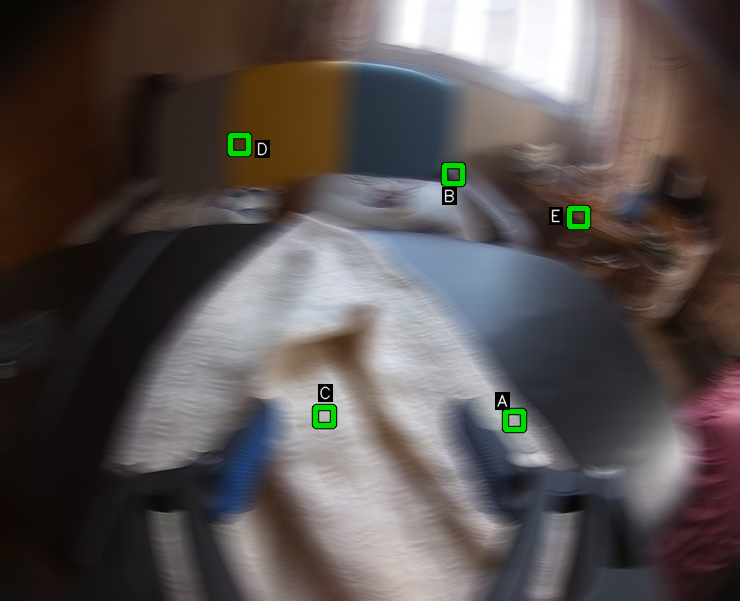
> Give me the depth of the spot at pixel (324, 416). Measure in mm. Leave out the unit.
157
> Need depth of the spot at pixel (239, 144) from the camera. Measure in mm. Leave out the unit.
740
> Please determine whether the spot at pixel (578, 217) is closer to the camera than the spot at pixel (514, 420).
no
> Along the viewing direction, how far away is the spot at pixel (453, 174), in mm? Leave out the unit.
848
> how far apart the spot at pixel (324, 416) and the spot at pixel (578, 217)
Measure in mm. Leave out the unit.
1015
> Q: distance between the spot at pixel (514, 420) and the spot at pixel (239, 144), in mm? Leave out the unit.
1015
